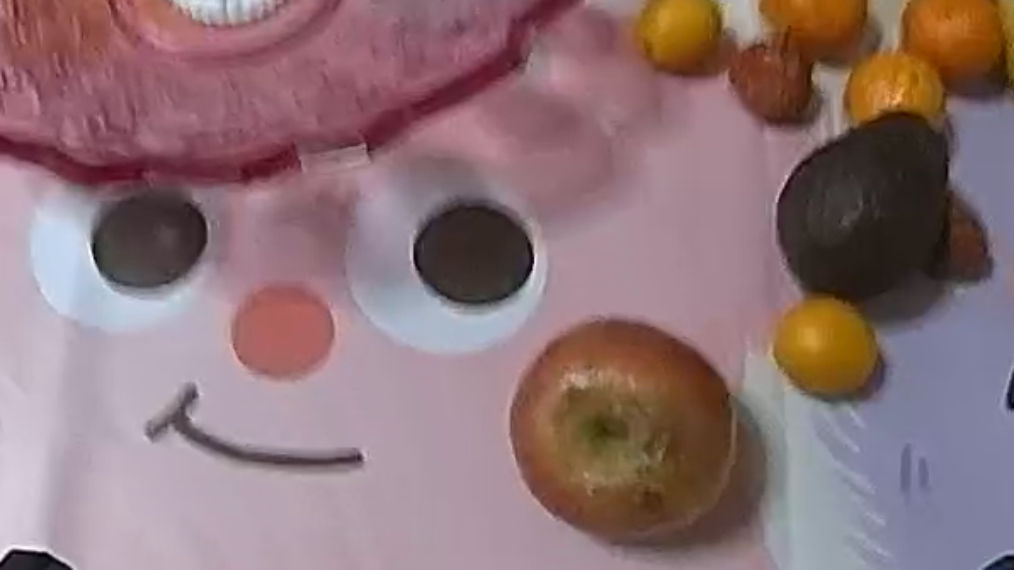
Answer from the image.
- Suppose the frame gets spun around a half turn. Would the red apple then be to the left or right of the dark avocado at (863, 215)?
[1] left [2] right
- [2] right
- Which side edge, right or left, could the dark avocado reach with the shorter sideways trip?
[1] left [2] right
- [2] right
